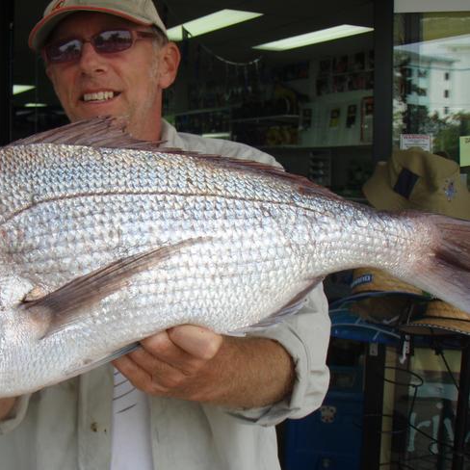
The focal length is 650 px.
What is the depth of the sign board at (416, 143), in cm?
371.7
